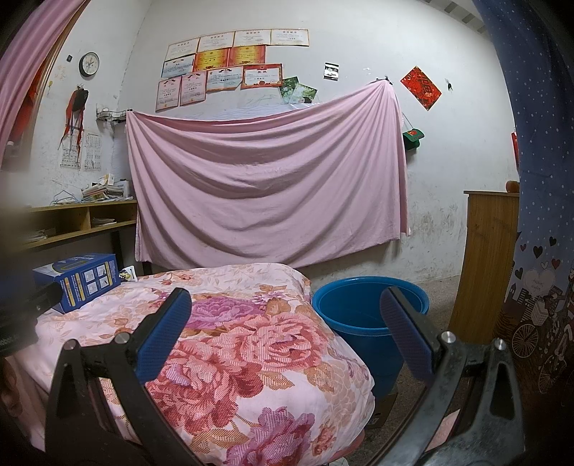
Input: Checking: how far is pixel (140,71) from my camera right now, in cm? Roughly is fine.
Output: 117 cm.
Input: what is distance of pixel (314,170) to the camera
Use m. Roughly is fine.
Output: 1.29 m.
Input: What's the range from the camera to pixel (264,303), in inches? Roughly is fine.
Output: 14 in.
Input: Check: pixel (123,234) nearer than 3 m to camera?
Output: Yes.
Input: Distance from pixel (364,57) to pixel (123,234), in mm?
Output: 2265 mm.
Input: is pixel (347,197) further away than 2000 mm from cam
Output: No.
